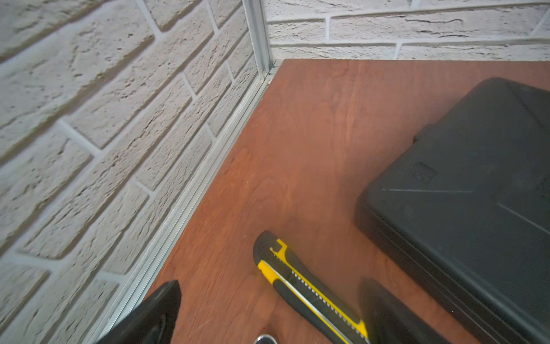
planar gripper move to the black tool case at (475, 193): 17.4 centimetres to the right, 0.3 centimetres up
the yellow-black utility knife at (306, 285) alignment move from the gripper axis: 3.6 centimetres to the right, 9.1 centimetres down
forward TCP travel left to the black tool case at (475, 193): 7.7 centimetres
